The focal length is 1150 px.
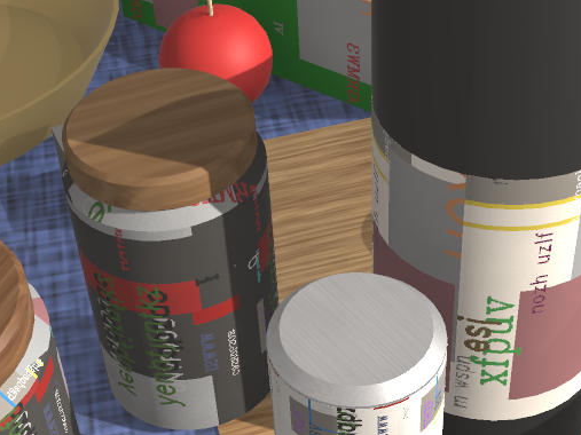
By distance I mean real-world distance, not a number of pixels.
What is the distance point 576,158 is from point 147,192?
143mm

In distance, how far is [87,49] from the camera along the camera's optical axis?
686mm

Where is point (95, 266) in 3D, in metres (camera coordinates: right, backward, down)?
(-0.072, -0.425, 0.018)

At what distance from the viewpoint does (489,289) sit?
38.2 centimetres

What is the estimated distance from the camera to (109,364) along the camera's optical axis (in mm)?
470

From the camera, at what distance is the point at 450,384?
418 mm

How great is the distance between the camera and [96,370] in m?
0.508

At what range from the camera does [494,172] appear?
349 mm

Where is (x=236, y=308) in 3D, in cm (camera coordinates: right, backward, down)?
(-2.0, -43.7, 3.5)

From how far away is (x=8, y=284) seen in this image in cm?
33.8

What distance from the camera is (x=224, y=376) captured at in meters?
0.456
